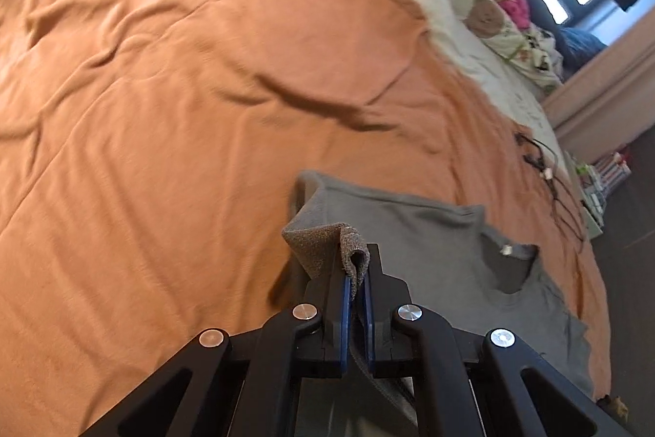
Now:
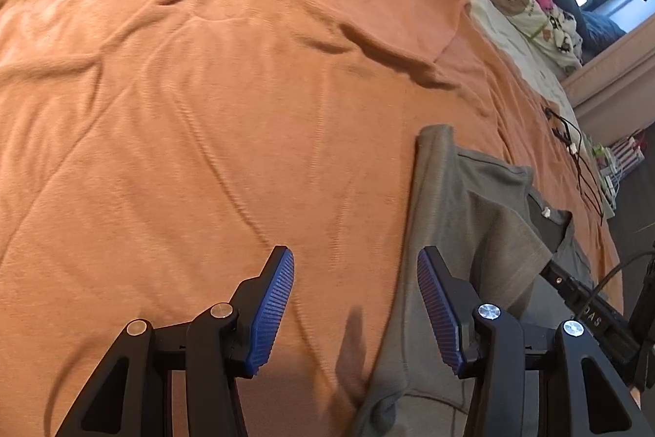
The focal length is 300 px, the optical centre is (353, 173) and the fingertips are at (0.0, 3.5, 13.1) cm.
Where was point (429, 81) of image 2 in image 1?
[359, 124]
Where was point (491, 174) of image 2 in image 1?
[432, 218]
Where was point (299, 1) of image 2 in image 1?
[218, 52]
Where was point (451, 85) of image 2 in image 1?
[388, 126]
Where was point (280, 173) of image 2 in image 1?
[184, 233]
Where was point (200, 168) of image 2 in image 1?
[113, 228]
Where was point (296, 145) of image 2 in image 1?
[202, 205]
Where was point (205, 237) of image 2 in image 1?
[115, 292]
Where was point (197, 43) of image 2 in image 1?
[118, 105]
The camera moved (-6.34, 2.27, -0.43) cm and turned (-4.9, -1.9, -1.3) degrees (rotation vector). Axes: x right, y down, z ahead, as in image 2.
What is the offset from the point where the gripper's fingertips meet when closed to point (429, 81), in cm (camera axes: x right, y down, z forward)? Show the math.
In image 1: (359, 124)
Lens distortion: too large to triangulate
Depth ≈ 30.7 cm
Right of the camera ≈ 8.1 cm
Down from the camera ≈ -9.9 cm
Offset = (right, down, depth) - fingertips = (8.1, -9.9, 30.7) - (0.0, 3.5, 13.1) = (8.1, -13.4, 17.6) cm
Would closing now pinch that exact spot? no
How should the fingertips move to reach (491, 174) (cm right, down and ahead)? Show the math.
In image 1: (432, 218)
Lens distortion: too large to triangulate
Depth ≈ 31.6 cm
Right of the camera ≈ 15.7 cm
Down from the camera ≈ 0.2 cm
Offset = (right, down, depth) - fingertips = (15.7, 0.2, 31.6) - (0.0, 3.5, 13.1) = (15.7, -3.3, 18.5) cm
Would closing now pinch that exact spot? no
